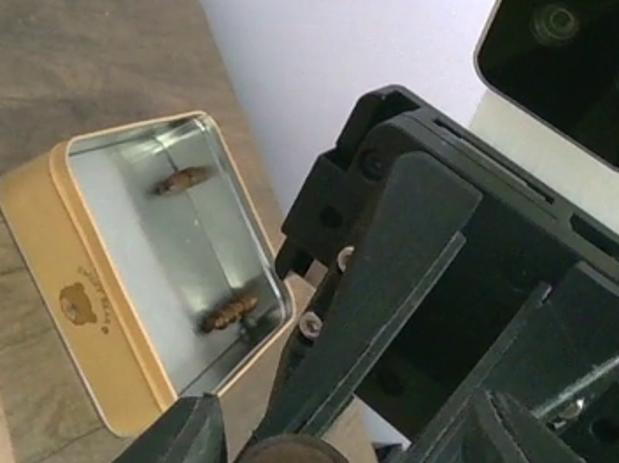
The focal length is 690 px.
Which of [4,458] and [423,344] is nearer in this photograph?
[423,344]

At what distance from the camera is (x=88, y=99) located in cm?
51.9

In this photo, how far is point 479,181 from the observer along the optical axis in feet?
0.469

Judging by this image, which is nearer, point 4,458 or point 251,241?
point 4,458

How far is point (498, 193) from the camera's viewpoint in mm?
143

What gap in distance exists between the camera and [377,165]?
0.159 metres

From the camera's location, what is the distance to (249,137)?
730 millimetres

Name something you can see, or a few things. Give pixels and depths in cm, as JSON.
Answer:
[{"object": "gold tin", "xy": [64, 302], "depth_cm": 41.8}]

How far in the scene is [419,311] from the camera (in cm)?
16.3

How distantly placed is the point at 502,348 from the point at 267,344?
0.409 m

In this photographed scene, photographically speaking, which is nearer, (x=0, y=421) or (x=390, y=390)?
(x=390, y=390)

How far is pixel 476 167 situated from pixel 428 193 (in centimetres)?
1.9

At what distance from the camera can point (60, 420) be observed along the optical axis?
0.404m

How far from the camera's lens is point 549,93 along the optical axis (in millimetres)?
134

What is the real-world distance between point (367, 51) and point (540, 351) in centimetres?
64.5

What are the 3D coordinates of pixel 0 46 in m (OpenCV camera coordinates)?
(-0.205, -0.123, 0.457)

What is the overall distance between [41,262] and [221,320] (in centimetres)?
17.1

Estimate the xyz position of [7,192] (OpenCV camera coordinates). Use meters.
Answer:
(-0.178, -0.024, 0.412)
